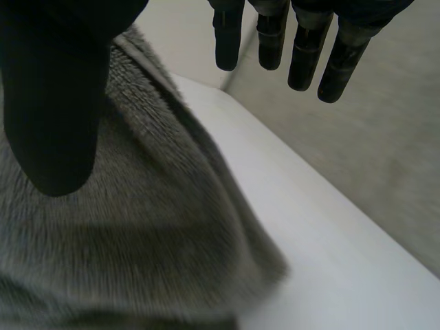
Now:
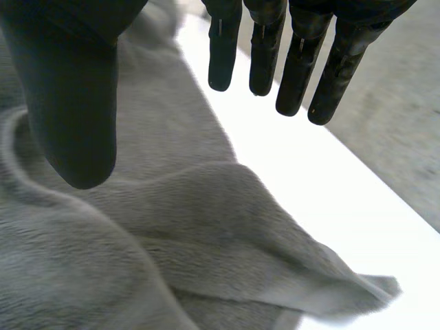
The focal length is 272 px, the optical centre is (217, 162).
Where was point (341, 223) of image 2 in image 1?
[352, 310]
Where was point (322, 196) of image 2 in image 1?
[326, 272]
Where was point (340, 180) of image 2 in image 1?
[353, 254]
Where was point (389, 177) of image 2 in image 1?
[422, 256]
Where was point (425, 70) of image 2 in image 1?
out of view
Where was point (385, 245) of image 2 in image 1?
out of view
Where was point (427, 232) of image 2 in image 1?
out of view
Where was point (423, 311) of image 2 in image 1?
out of view
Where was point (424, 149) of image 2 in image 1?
out of view
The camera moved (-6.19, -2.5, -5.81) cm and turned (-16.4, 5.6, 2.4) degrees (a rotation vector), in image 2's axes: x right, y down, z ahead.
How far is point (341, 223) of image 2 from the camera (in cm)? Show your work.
Same point in image 1: (352, 310)
Lens distortion: small
Corrected for the turn = (352, 310) rotated by (16.4, -5.6, -2.4) degrees = (313, 213)
Shift in x = 313 - 341 = -28 px
Pixels from centre = 313 - 217 = 96 px
Depth = (focal length · move right - pixels from centre · move ahead) / shift = (272 · (-6.19) - 96 · (-5.81)) / (-28) = (-1683.68 - (-557.76)) / (-28) = -1125.92 / (-28) = 40.2 cm
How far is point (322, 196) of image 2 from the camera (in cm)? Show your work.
Same point in image 1: (326, 272)
Lens distortion: small
Corrected for the turn = (326, 272) rotated by (16.4, -5.6, -2.4) degrees = (293, 183)
Shift in x = 293 - 322 = -29 px
Pixels from centre = 293 - 217 = 76 px
Depth = (focal length · move right - pixels from centre · move ahead) / shift = (272 · (-6.19) - 76 · (-5.81)) / (-29) = (-1683.68 - (-441.56)) / (-29) = -1242.12 / (-29) = 42.8 cm
